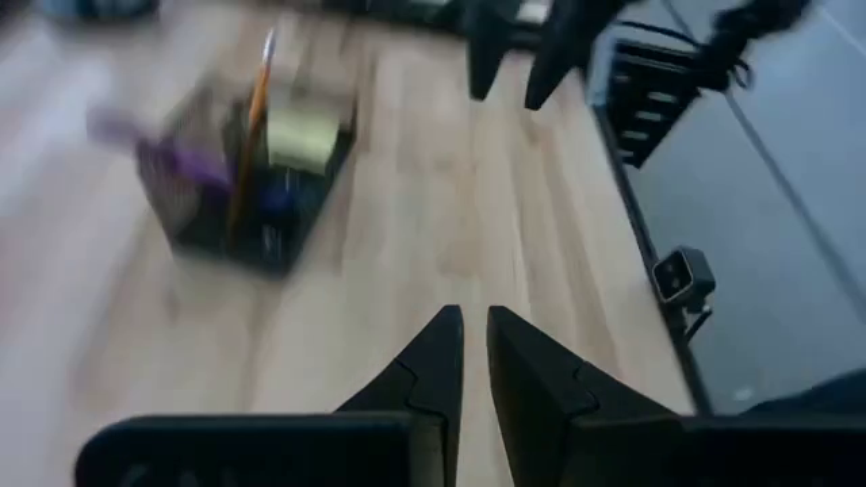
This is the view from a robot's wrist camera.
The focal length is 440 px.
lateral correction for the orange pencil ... left
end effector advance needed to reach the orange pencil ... 274 mm
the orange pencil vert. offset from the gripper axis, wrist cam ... up: 53 mm
